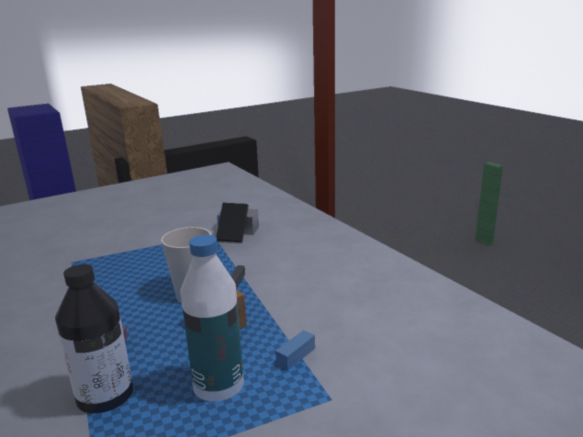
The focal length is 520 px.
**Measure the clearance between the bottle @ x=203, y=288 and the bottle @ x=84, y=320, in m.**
Approximately 0.073 m.

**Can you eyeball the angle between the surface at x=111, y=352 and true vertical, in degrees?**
Approximately 0°.

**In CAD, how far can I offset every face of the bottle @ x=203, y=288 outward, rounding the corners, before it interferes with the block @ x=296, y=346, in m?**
Approximately 0.047 m.

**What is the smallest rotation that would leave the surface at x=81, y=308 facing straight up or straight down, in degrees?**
Approximately 59°.

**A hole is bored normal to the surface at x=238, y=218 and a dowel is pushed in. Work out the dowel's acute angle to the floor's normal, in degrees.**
Approximately 46°.

